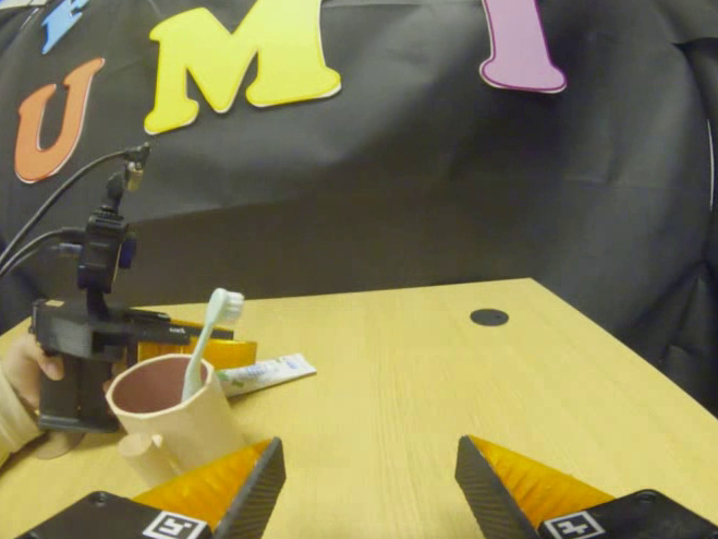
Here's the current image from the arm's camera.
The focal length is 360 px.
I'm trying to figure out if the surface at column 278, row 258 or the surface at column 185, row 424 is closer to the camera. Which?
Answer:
surface at column 185, row 424
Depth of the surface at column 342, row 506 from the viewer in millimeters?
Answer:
184
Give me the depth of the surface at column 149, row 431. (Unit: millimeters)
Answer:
151
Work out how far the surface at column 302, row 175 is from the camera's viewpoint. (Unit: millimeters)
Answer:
514
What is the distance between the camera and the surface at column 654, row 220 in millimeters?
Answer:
466
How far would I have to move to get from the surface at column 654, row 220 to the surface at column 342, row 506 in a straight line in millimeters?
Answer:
690
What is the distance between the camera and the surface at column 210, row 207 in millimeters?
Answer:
533
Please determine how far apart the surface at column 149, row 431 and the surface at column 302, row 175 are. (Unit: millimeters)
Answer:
451
